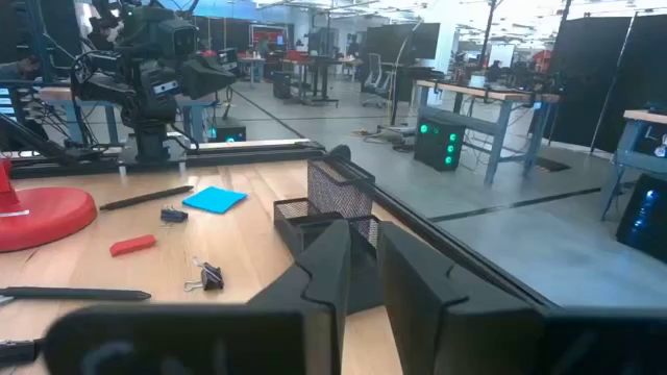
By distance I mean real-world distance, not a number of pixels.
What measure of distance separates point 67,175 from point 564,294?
82.11 inches

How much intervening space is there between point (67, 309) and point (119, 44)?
0.430 m

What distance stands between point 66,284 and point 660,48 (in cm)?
521.1

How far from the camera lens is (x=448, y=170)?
3409 millimetres

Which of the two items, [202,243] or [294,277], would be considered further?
[202,243]

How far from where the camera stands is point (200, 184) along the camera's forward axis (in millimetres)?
627

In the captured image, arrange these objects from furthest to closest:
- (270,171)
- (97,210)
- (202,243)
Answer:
(270,171) > (97,210) > (202,243)

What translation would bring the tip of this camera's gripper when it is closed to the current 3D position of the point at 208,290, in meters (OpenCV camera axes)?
(-0.143, 0.094, 0.253)

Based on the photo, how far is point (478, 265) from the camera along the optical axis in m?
0.410

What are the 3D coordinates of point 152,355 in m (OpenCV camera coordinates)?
(-0.019, 0.018, 0.036)

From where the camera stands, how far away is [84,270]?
1.242ft

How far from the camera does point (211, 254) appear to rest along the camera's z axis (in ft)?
1.386

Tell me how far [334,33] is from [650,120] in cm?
358.1

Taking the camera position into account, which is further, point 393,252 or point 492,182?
point 492,182

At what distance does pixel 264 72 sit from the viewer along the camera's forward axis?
4.737 metres

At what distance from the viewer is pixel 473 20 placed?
4.002 meters

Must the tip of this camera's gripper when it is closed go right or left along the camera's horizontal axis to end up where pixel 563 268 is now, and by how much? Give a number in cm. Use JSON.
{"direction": "right", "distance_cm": 132.9}

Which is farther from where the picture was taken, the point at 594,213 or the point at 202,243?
the point at 594,213

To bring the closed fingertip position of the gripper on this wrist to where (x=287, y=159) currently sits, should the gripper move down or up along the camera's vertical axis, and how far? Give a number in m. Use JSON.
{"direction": "up", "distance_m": 0.080}

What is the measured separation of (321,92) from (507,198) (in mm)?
3024

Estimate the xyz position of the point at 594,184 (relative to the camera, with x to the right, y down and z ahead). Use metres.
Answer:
(2.593, -0.011, 3.295)

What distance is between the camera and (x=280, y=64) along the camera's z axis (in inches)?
185.72

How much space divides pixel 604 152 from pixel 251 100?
4528mm

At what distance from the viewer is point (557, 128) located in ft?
14.821

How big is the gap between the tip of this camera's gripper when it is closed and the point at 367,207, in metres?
0.321

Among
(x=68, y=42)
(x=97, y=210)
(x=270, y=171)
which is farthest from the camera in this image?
(x=68, y=42)

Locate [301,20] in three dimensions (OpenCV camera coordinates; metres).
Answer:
(-0.407, -2.250, 4.560)
